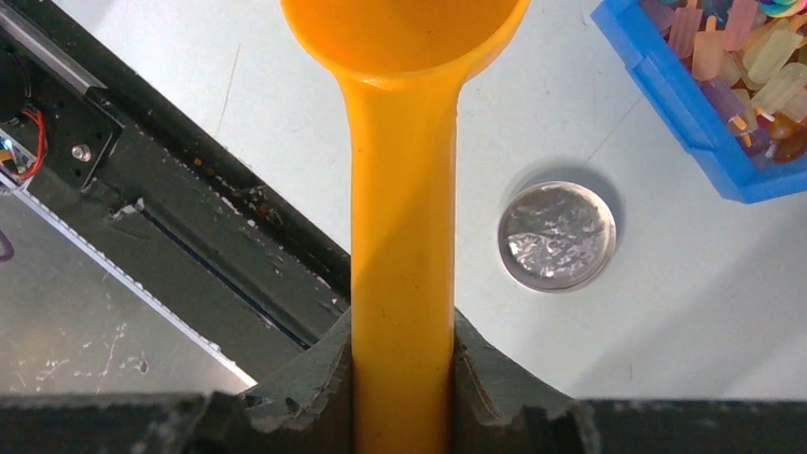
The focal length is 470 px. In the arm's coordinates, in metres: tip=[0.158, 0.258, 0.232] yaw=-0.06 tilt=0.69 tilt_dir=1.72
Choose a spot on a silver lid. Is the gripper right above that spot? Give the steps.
Silver lid: at (557, 225)
Where the gripper would land: (454, 221)
Offset right in the image ≈ 0.078 m
Offset up in the image ≈ -0.002 m
Image right, in the arm's axes = (cos(yaw), sin(yaw)) = (cos(-0.06), sin(-0.06)) = (0.998, -0.060)
Image up, in the arm's axes = (-sin(yaw), cos(yaw)) = (0.060, 0.998)
Move = offset right * image right + offset up * image up = 0.078 * (0.998, -0.060) + (-0.002) * (0.060, 0.998) = (0.078, -0.007) m
Target = tip + move = (0.158, 0.258) + (0.078, -0.007) = (0.236, 0.251) m
Length of the move = sqrt(0.078^2 + (-0.007)^2) = 0.078 m
Lined up (within 0.02 m)? 0.078 >= 0.02, so no
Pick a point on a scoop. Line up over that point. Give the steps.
Scoop: at (402, 49)
Where the gripper would land: (454, 221)
Offset right in the image ≈ 0.008 m (measured parallel to the ground, though from here the point appears left of the landing spot)
Offset up in the image ≈ 0.073 m
Image right, in the arm's axes = (cos(yaw), sin(yaw)) = (cos(-0.06), sin(-0.06)) = (0.998, -0.060)
Image up, in the arm's axes = (-sin(yaw), cos(yaw)) = (0.060, 0.998)
Move = offset right * image right + offset up * image up = 0.008 * (0.998, -0.060) + 0.073 * (0.060, 0.998) = (0.012, 0.072) m
Target = tip + move = (0.158, 0.258) + (0.012, 0.072) = (0.170, 0.330) m
Length of the move = sqrt(0.012^2 + 0.072^2) = 0.073 m
Lined up before the move (within 0.02 m)? 0.073 >= 0.02, so no
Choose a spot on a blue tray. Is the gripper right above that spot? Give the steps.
Blue tray: at (748, 180)
Where the gripper would land: (454, 221)
Offset right in the image ≈ 0.181 m
Offset up in the image ≈ 0.034 m
Image right, in the arm's axes = (cos(yaw), sin(yaw)) = (cos(-0.06), sin(-0.06)) = (0.998, -0.060)
Image up, in the arm's axes = (-sin(yaw), cos(yaw)) = (0.060, 0.998)
Move = offset right * image right + offset up * image up = 0.181 * (0.998, -0.060) + 0.034 * (0.060, 0.998) = (0.183, 0.023) m
Target = tip + move = (0.158, 0.258) + (0.183, 0.023) = (0.341, 0.281) m
Length of the move = sqrt(0.183^2 + 0.023^2) = 0.184 m
Lined up (within 0.02 m)? 0.184 >= 0.02, so no
